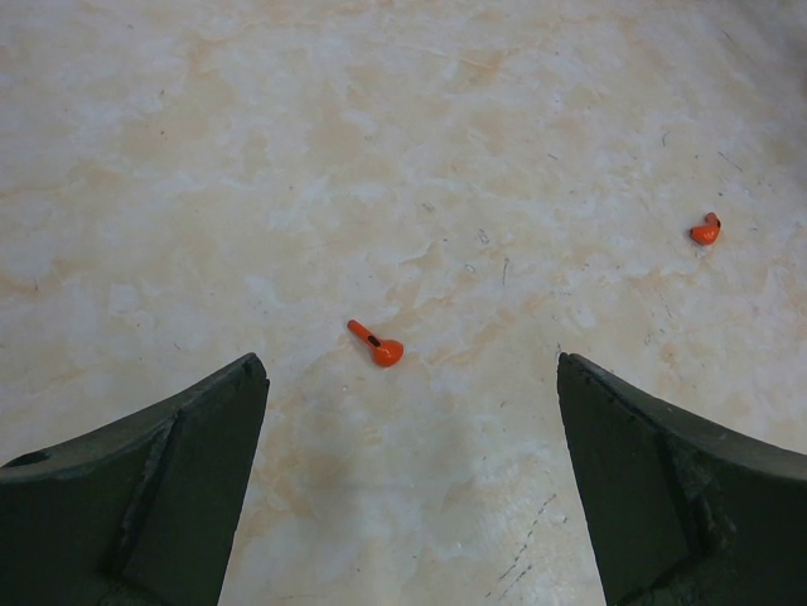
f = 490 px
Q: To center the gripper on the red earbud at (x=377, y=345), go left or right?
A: left
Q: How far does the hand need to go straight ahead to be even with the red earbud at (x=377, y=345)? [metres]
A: 0.062 m
